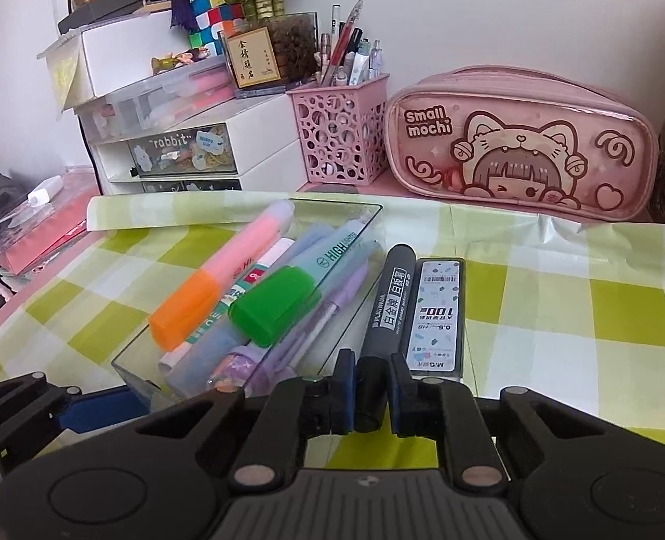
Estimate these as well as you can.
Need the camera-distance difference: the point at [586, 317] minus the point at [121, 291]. Approx. -106 mm
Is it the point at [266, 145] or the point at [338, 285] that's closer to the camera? The point at [338, 285]
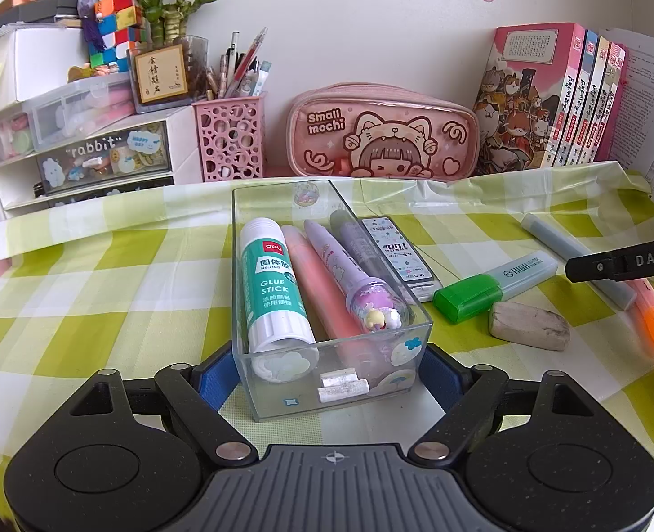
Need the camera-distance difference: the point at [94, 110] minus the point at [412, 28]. Approx. -110 mm
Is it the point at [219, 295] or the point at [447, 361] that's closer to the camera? The point at [447, 361]
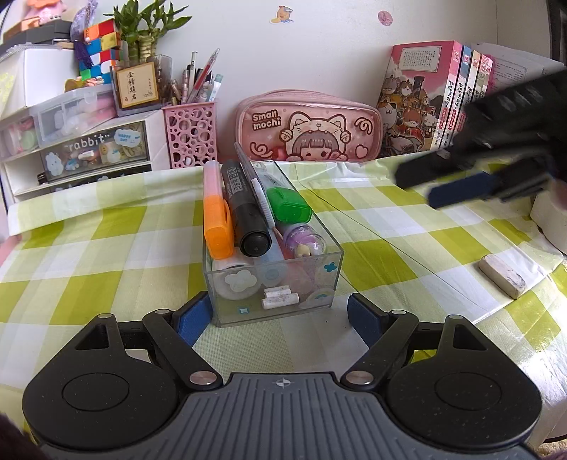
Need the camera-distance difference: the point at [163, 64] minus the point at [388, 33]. Approx. -65 mm
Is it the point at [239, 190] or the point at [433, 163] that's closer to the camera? The point at [433, 163]
